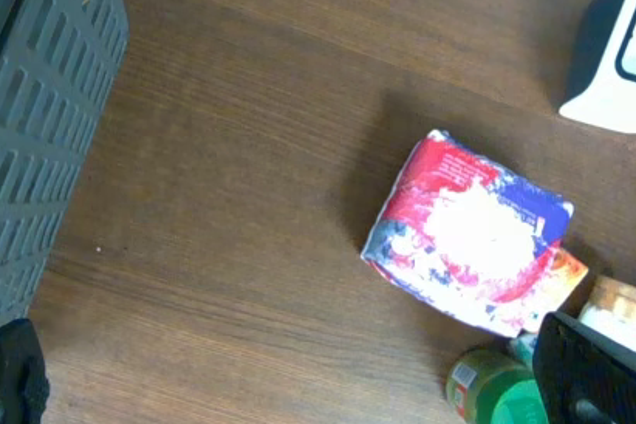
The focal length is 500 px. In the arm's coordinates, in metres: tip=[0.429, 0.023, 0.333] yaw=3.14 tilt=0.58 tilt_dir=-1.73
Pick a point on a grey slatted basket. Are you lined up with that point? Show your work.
Grey slatted basket: at (10, 88)
Going straight down, the gripper lands at: (251, 251)
Error right in the image: about -0.112 m
Error up in the image: about 0.081 m
Image right, in the arm's axes = (cos(yaw), sin(yaw)) = (cos(3.14), sin(3.14)) = (-1.000, 0.002)
Image up, in the arm's axes = (-sin(yaw), cos(yaw)) = (-0.002, -1.000)
Move = error right * image right + error up * image up = -0.112 * (-1.000, 0.002) + 0.081 * (-0.002, -1.000) = (0.112, -0.081) m
New position = tip + move = (0.429, 0.023) + (0.112, -0.081) = (0.541, -0.058) m
Distance to move = sqrt(0.112^2 + (-0.081)^2) = 0.138 m
Lined up (within 0.02 m)? 0.138 >= 0.02, so no
